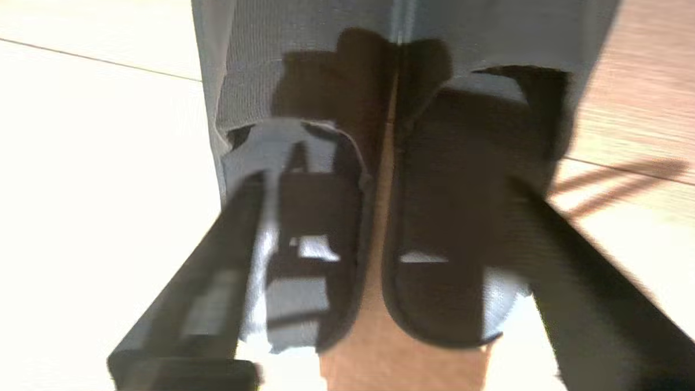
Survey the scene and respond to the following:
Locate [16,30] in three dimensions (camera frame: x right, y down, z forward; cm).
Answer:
(-18.1, -9.1, 20.8)

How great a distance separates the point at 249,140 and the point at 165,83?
0.061 metres

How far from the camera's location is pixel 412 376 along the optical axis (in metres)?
0.227

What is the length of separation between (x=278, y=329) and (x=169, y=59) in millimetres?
162

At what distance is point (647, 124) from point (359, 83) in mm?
164

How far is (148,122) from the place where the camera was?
0.213 meters

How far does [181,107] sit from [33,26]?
0.297ft

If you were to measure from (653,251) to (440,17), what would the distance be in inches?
7.25

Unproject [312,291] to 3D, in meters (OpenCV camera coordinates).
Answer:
(-0.019, 0.052, 0.204)

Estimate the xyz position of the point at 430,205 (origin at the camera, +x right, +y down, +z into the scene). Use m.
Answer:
(0.044, 0.005, 0.199)

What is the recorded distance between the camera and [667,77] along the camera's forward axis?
20.0 centimetres

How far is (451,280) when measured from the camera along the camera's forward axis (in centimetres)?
19.9

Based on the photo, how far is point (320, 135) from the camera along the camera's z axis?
193mm

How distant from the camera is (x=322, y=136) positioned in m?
0.194

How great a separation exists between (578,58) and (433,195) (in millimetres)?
105

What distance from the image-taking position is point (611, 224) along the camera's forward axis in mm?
212

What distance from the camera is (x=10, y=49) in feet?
0.687

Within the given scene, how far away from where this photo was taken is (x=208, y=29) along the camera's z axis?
199 mm
